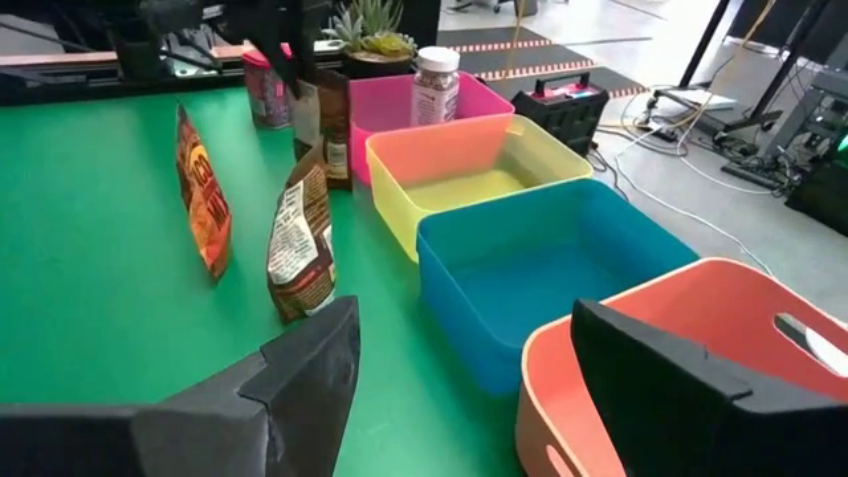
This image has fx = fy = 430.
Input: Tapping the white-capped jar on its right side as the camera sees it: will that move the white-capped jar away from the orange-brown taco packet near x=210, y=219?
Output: no
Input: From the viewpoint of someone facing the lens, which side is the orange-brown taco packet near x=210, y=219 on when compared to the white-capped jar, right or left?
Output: right
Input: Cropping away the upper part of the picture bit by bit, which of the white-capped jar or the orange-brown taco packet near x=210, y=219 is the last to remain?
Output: the orange-brown taco packet
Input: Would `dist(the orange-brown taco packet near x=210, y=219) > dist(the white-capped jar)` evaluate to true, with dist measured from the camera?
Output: no
